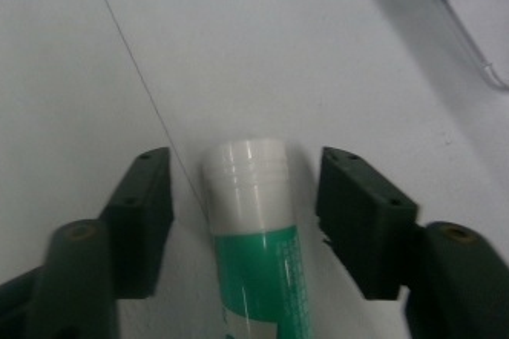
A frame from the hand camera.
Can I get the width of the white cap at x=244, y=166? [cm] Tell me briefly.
The white cap at x=244, y=166 is roughly 2.2 centimeters across.
